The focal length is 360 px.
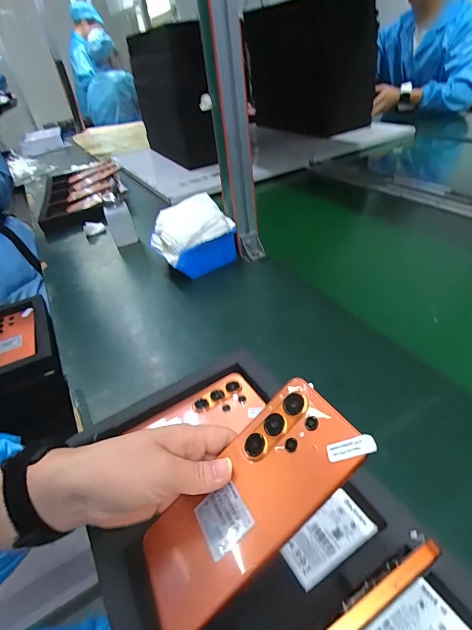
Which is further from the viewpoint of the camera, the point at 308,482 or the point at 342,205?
the point at 342,205

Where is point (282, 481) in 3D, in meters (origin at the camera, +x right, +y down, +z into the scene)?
(0.030, 0.107, 0.231)

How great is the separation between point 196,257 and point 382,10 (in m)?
1.783

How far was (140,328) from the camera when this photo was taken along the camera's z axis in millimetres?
553

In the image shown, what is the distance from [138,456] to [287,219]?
1.213 meters

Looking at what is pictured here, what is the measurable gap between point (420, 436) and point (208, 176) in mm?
960

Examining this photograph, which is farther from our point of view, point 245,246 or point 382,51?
point 382,51

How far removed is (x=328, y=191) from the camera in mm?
1271

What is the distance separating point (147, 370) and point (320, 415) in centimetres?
28.7

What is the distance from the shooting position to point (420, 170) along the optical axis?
1.656 metres

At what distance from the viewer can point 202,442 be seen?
0.875 feet

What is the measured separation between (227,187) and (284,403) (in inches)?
19.69

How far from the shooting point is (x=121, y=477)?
8.95 inches

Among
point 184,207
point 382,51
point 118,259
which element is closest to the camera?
point 184,207

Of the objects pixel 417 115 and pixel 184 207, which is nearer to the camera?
pixel 184 207

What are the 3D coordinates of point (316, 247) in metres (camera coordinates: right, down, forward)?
(0.326, -0.275, 1.464)

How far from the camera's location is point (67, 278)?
74.1cm

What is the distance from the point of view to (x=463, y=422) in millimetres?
338

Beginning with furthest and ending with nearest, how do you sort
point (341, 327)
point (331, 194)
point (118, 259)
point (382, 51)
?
point (382, 51) → point (331, 194) → point (118, 259) → point (341, 327)

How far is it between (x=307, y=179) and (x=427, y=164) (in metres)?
0.815

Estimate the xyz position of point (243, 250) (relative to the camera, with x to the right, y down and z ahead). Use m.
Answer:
(0.014, -0.123, 0.689)

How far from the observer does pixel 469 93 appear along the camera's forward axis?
4.722ft

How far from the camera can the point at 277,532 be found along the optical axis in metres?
0.216
